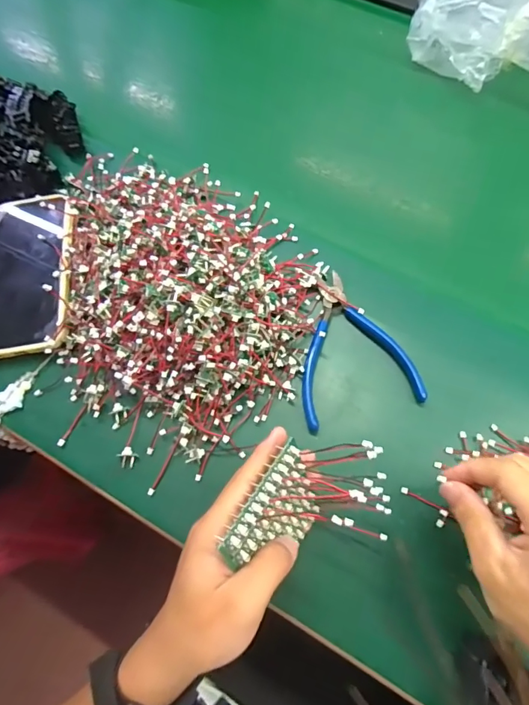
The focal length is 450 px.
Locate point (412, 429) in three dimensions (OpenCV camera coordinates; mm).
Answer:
(125, 65, 365)

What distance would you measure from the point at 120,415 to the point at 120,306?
9.3 cm

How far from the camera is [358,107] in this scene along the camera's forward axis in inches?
36.33

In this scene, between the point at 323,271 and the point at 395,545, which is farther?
the point at 323,271

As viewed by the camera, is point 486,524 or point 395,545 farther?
point 395,545

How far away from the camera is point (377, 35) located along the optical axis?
30.61 inches

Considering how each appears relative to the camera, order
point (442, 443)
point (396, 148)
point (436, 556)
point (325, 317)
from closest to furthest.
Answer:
point (436, 556) → point (442, 443) → point (325, 317) → point (396, 148)

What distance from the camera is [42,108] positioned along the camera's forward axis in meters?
0.516

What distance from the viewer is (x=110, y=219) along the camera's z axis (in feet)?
1.475

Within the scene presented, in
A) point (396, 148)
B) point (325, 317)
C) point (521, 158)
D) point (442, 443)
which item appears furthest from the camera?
point (396, 148)

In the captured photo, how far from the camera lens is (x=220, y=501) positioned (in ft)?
0.909

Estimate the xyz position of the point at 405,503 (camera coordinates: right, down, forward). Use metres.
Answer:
(0.111, 0.119, 0.339)

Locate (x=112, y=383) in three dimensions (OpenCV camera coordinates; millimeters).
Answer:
(-129, 27, 391)

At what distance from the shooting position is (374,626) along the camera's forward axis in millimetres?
313

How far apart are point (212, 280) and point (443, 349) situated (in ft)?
0.743

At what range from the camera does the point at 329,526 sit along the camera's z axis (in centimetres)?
33.9

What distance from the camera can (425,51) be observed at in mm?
536

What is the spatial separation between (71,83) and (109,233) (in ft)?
3.059

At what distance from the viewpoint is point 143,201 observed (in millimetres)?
442

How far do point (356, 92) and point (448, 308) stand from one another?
0.650 metres

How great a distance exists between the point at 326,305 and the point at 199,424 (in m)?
0.155

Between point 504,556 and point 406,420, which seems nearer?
point 504,556

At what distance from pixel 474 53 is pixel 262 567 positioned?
0.601 metres
